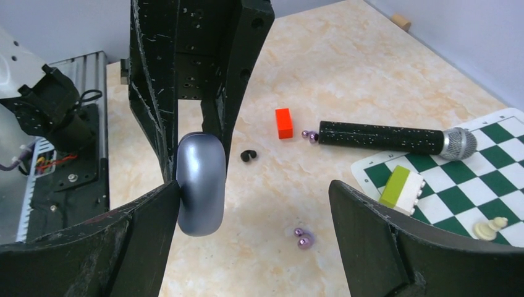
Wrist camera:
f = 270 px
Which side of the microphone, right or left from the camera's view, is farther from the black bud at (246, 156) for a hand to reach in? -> right
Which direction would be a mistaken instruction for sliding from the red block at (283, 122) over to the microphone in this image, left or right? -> left
